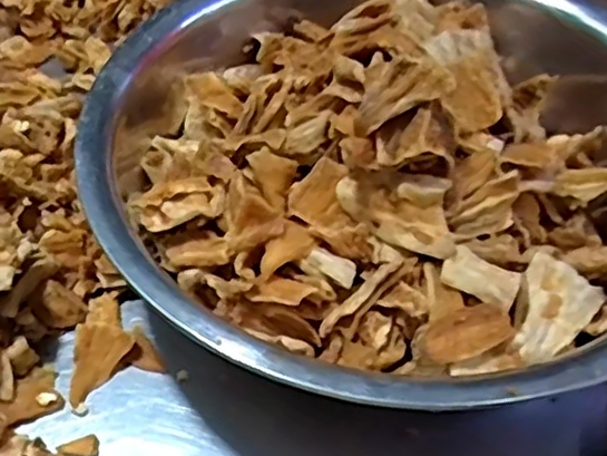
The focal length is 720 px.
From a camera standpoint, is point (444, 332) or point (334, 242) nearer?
point (444, 332)

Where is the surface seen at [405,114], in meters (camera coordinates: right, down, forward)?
(0.050, -0.056, 0.366)

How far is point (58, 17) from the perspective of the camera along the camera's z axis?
0.624m

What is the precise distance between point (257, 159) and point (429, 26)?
4.82 inches

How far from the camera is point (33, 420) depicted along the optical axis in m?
0.405

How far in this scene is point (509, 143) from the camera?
1.386ft

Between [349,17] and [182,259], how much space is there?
0.186 metres

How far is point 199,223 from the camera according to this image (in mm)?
405

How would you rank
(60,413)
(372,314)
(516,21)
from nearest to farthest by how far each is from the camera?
(372,314) → (60,413) → (516,21)

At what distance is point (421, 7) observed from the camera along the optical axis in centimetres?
42.0

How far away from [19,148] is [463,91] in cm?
31.4

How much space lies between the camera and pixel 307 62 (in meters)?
0.470

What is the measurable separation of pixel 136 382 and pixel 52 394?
0.161 ft

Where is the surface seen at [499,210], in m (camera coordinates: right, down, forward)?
(0.101, -0.009, 0.386)

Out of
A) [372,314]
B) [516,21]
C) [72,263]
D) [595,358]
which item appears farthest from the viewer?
[516,21]

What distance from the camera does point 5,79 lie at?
0.591m

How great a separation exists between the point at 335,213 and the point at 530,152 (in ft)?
0.380

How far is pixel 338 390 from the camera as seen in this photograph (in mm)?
307

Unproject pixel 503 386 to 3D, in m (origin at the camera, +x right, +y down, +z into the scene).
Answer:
(0.084, 0.067, 0.312)

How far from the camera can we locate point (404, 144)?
14.36 inches

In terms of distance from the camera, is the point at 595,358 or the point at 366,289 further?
the point at 366,289

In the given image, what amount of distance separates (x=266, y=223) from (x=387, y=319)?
0.263ft

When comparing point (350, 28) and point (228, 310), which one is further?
point (350, 28)
